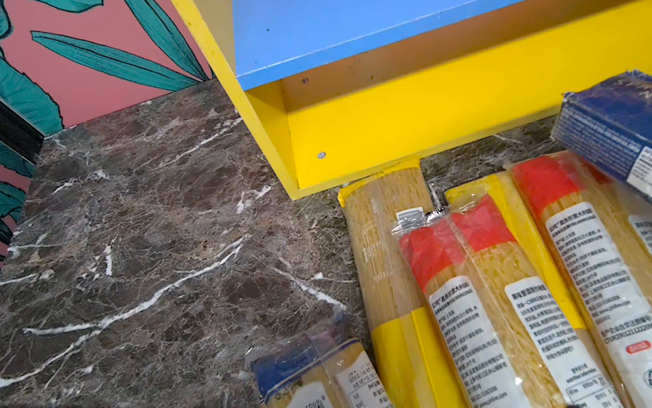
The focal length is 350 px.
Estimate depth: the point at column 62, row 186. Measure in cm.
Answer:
50.6 cm
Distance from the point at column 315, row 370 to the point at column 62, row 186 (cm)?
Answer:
44.1 cm
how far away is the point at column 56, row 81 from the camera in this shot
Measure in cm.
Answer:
56.8 cm
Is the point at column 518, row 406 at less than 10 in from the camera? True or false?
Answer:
True
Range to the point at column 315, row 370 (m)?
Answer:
0.226 m
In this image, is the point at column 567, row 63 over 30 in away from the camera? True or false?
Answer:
False
